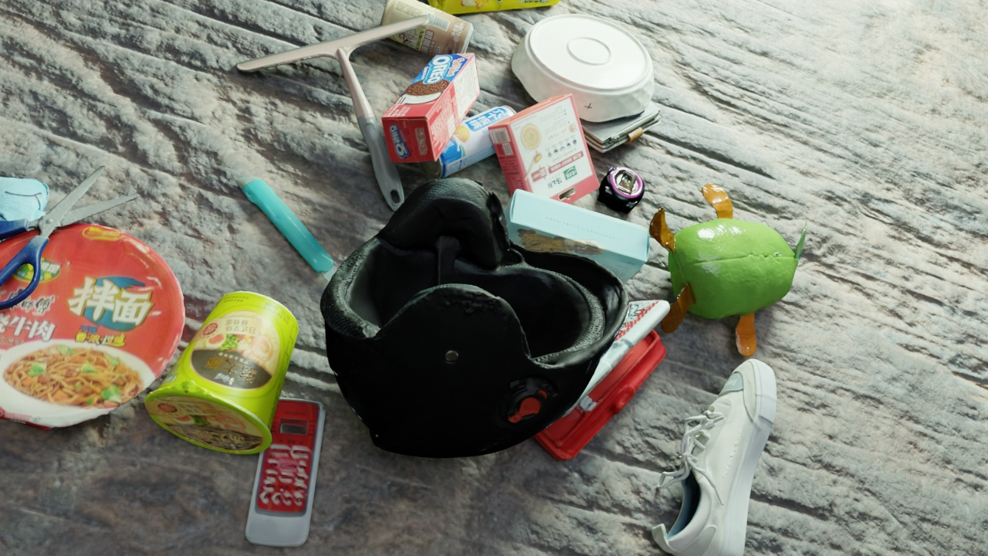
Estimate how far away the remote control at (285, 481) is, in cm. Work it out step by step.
Edge pixels: (297, 399), (274, 546)
Actual size parallel to the image plane ~ 13.9 cm
Size in the image = sqrt((297 - 274)**2 + (546 - 399)**2) = 149 px
Focal length ~ 710 px
Depth = focal length * actual size / size in the image = 710 * 13.9 / 149 = 66.2 cm
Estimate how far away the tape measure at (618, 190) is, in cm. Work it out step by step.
Edge pixels: (633, 170), (609, 208)
Actual size parallel to the image plane ~ 5.9 cm
Size in the image = sqrt((633 - 609)**2 + (208 - 170)**2) = 45 px
Depth = focal length * actual size / size in the image = 710 * 5.9 / 45 = 93.1 cm
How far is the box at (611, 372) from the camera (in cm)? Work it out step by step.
Edge pixels: (667, 301), (555, 459)
Actual size parallel to the image plane ~ 20.9 cm
Size in the image = sqrt((667 - 555)**2 + (459 - 301)**2) = 194 px
Depth = focal length * actual size / size in the image = 710 * 20.9 / 194 = 76.5 cm
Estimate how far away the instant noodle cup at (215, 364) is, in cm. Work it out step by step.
Edge pixels: (245, 291), (206, 448)
Actual size parallel to the image plane ~ 15.0 cm
Size in the image = sqrt((245 - 206)**2 + (448 - 291)**2) = 162 px
Depth = focal length * actual size / size in the image = 710 * 15.0 / 162 = 65.7 cm
